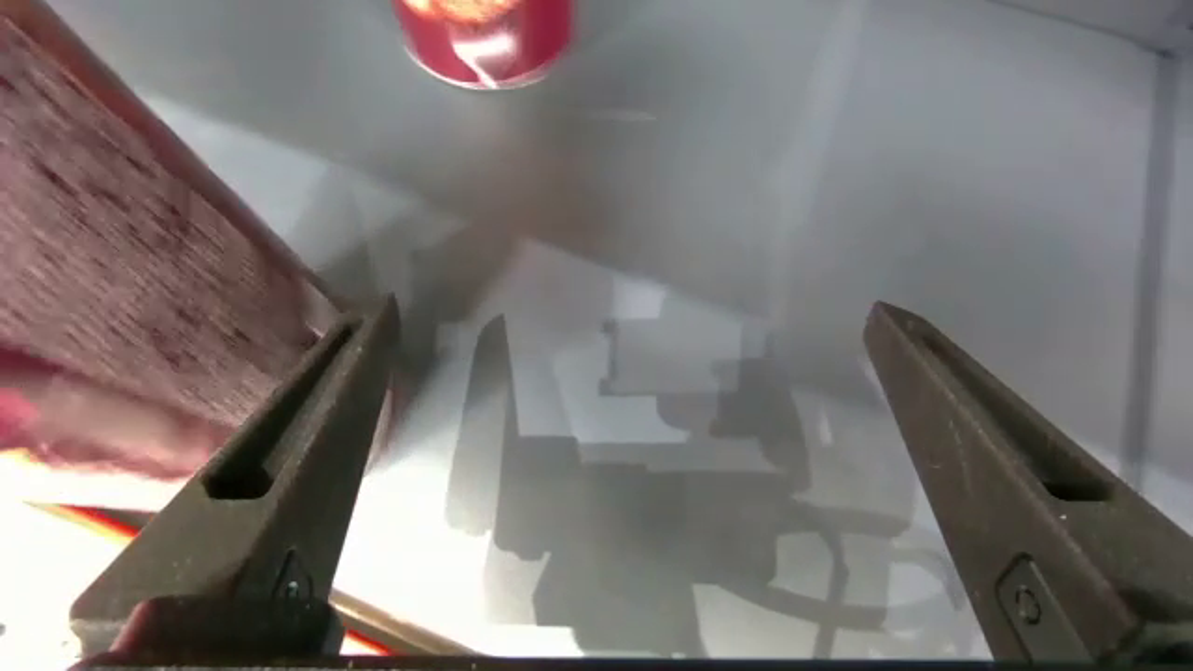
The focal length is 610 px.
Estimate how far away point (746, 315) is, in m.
0.198
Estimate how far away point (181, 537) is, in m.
0.068
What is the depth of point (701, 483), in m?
0.178
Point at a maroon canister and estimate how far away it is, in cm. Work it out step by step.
Location: (487, 43)
Edges: (409, 44), (565, 44)
Size in pixels = 565 - 409 = 156 px
True size ≈ 5.7 cm
Distance from the camera = focal length · true size / size in pixels = 610 · 5.7 / 156 = 22.3 cm
